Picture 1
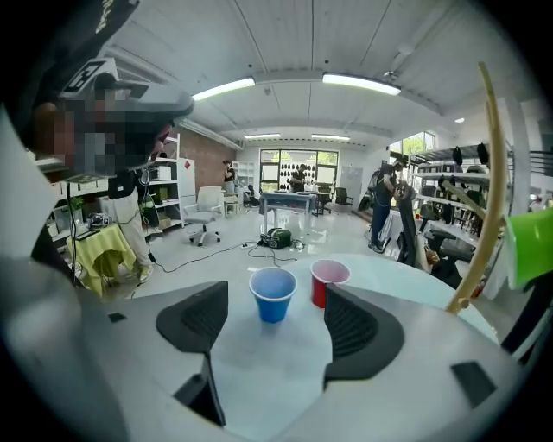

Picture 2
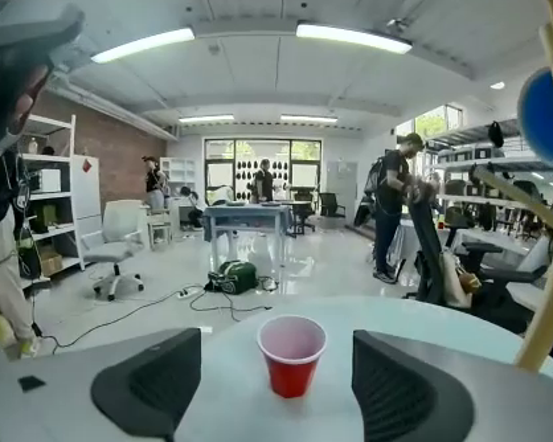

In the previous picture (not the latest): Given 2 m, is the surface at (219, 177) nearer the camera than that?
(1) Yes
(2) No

(2)

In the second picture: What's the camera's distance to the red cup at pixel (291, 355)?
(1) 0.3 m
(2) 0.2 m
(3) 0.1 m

(2)

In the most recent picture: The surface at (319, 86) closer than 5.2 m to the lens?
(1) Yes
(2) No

(1)

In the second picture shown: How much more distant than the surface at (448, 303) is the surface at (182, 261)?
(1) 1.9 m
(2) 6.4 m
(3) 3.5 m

(1)

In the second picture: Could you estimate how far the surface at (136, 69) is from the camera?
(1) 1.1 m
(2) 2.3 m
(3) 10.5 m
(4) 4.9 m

(2)

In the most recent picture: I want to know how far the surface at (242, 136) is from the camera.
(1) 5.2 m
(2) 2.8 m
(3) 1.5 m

(1)

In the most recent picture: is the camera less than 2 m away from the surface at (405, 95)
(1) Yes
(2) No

(2)

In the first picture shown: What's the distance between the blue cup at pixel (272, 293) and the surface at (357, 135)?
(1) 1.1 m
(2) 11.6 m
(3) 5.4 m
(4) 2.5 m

(3)

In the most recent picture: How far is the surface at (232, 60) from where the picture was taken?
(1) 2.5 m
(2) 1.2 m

(1)

